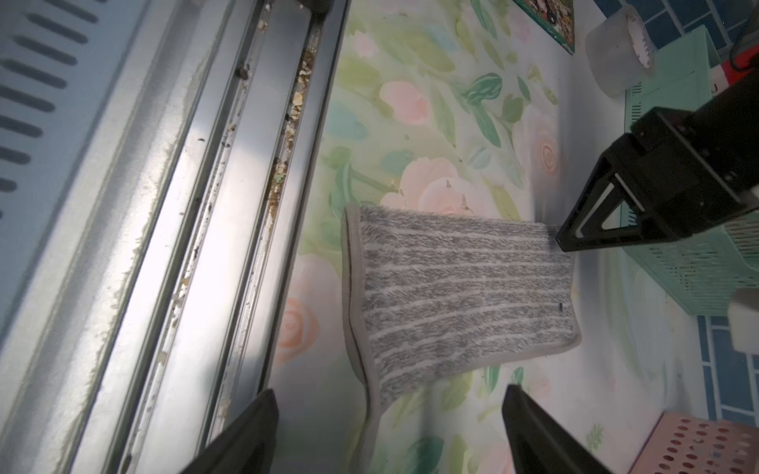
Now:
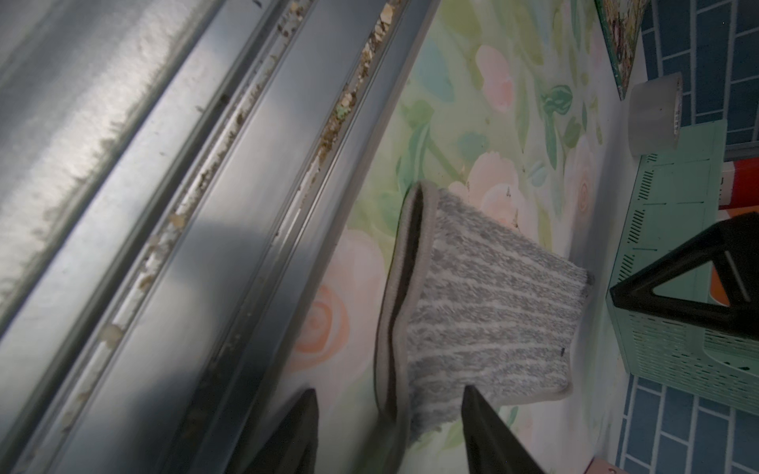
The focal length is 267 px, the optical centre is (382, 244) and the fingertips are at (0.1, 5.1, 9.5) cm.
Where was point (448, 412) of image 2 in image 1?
[417, 373]
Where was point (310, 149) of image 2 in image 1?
[258, 211]
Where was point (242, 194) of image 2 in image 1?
[220, 254]
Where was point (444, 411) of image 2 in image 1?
[413, 373]
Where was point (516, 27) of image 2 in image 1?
[415, 55]
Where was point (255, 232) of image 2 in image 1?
[235, 275]
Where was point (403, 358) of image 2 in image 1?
[364, 338]
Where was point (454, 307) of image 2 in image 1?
[404, 290]
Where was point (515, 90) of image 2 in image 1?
[430, 102]
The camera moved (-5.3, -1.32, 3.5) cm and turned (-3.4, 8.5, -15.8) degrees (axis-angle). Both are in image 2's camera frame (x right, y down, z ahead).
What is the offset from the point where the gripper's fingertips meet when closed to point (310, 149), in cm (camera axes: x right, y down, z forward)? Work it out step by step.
Same point in image 1: (258, 211)
Lens distortion: small
Without the rotation = (258, 211) rotated by (3.4, -8.5, 15.8) degrees = (222, 150)
Parallax in x = 222 - 310 = -88 px
Pixels from centre = 222 - 382 = -160 px
Depth = (focal length * move right - pixels from centre * move ahead) / parallax = (267 * (-5.3) - (-160) * 3.5) / (-88) = (-1415.1 - (-560)) / (-88) = -855.1 / (-88) = 9.7 cm
Right of the camera ~ -2.6 cm
Down from the camera ~ -3.3 cm
From the fingertips = (right, down, depth) - fingertips = (-2.6, -3.3, 9.7) - (0.1, 5.1, 9.5) = (-2.7, -8.4, 0.2) cm
Between the fingers? no
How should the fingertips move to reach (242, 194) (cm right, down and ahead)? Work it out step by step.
Same point in image 1: (220, 254)
Lens distortion: small
Without the rotation = (220, 254) rotated by (3.4, -8.5, 15.8) degrees = (166, 183)
Parallax in x = 166 - 242 = -76 px
Pixels from centre = 166 - 382 = -216 px
Depth = (focal length * move right - pixels from centre * move ahead) / parallax = (267 * (-5.3) - (-216) * 3.5) / (-76) = (-1415.1 - (-756)) / (-76) = -659.1 / (-76) = 8.7 cm
Right of the camera = (x - centre x) * depth / focal length = (242 - 382) * 8.7 / 267 = -4.6 cm
Down from the camera = (y - centre y) * depth / focal length = (194 - 244) * 8.7 / 267 = -1.6 cm
From the fingertips = (right, down, depth) - fingertips = (-4.6, -1.6, 8.7) - (0.1, 5.1, 9.5) = (-4.7, -6.7, -0.8) cm
Between the fingers? no
